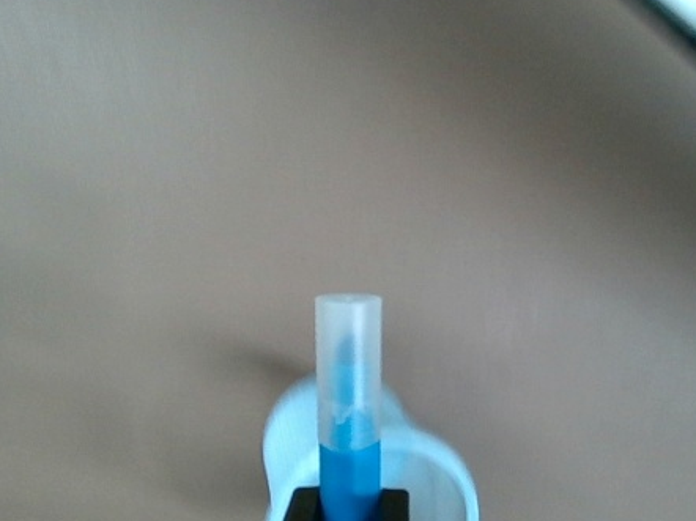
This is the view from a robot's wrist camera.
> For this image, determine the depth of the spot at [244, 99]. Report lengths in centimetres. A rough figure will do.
about 30 centimeters
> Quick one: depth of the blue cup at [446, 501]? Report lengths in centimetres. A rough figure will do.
about 25 centimeters
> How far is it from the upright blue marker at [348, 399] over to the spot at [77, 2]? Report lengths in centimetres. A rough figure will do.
about 24 centimeters
